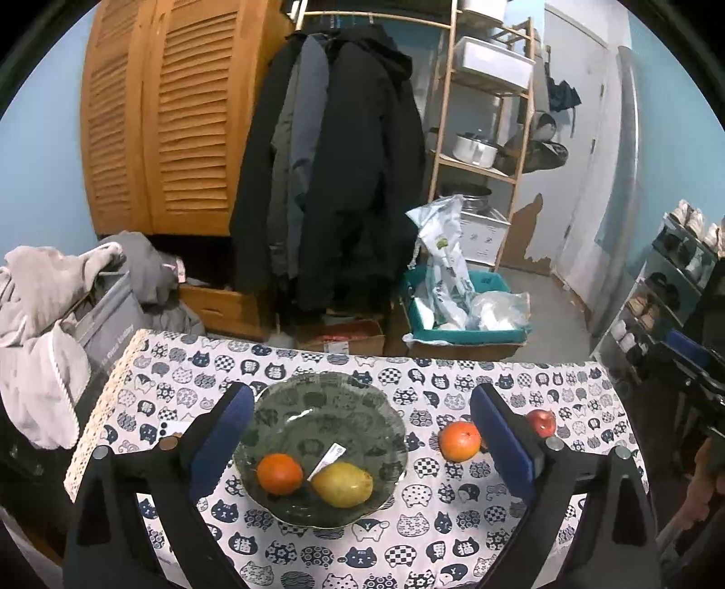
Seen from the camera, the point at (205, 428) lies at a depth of 7.4 cm.
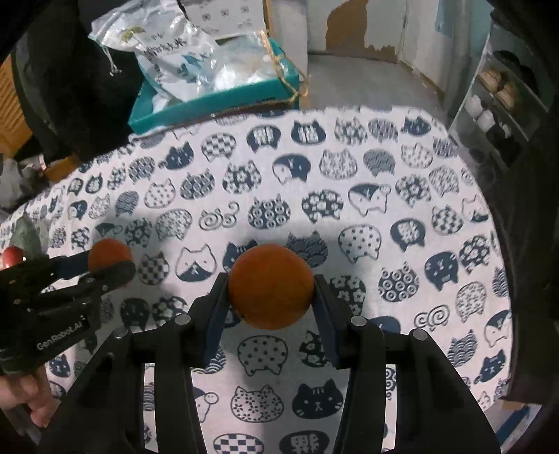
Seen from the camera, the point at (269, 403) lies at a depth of 13.1 cm.
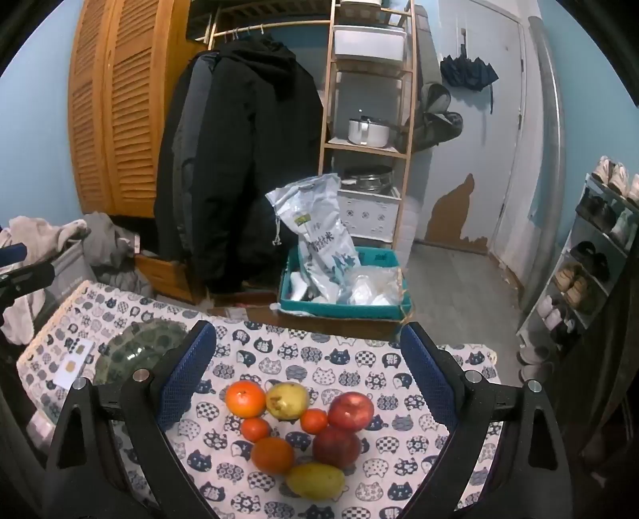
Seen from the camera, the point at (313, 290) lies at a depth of 70.6 cm.
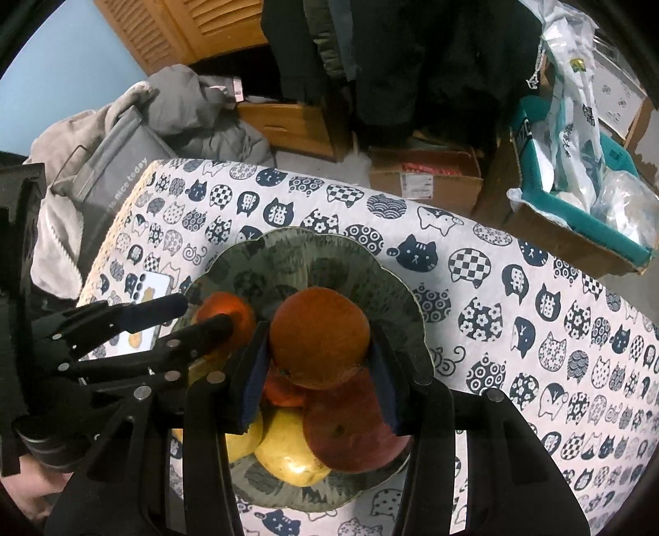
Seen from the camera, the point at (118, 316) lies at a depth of 12.7 cm.
